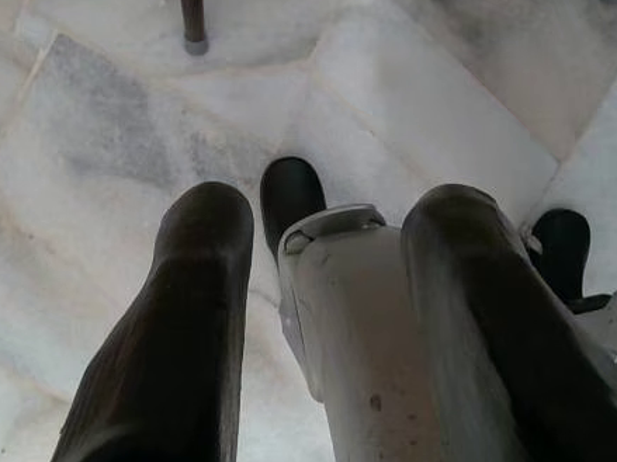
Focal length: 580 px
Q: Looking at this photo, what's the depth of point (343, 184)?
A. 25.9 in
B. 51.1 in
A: A
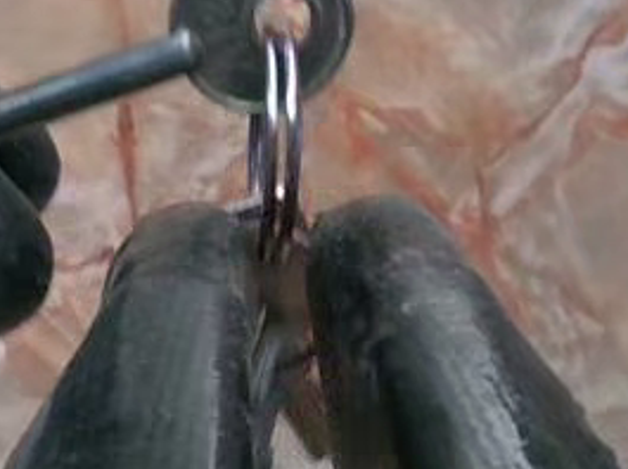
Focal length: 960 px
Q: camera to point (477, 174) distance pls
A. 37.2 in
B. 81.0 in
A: A
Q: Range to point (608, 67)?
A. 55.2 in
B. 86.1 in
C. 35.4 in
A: C
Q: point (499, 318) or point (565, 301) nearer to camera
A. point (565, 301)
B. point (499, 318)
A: B
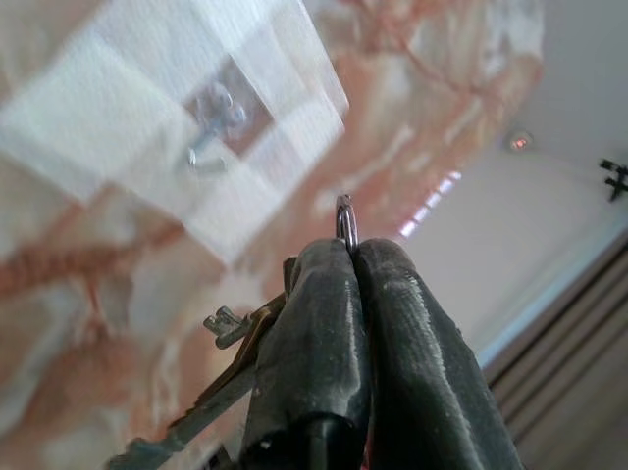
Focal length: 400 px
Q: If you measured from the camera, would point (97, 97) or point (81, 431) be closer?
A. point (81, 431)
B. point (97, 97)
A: B
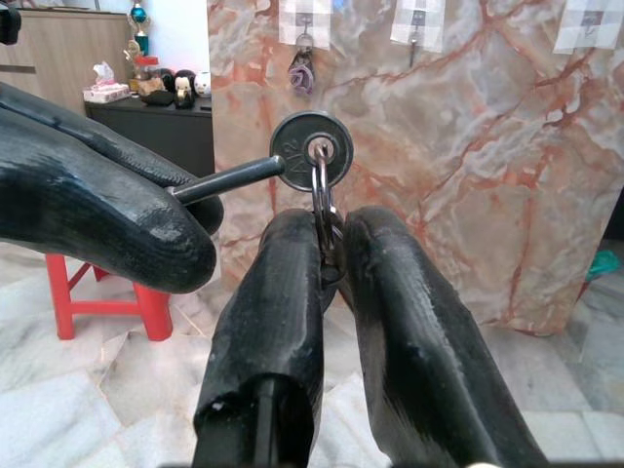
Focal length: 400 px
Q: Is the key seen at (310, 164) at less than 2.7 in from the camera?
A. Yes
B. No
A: B
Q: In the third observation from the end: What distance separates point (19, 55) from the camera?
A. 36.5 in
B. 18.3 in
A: A
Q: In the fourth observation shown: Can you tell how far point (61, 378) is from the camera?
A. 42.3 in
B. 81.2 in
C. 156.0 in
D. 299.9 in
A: A
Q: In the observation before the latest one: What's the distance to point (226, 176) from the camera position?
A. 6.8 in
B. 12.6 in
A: A
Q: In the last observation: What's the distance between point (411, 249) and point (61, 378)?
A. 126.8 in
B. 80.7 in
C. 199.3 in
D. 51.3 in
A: D
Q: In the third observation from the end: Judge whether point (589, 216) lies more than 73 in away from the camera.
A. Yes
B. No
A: B
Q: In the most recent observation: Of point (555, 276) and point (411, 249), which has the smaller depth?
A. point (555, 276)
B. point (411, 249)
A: B
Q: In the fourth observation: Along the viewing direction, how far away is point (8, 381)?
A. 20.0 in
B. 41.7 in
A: B
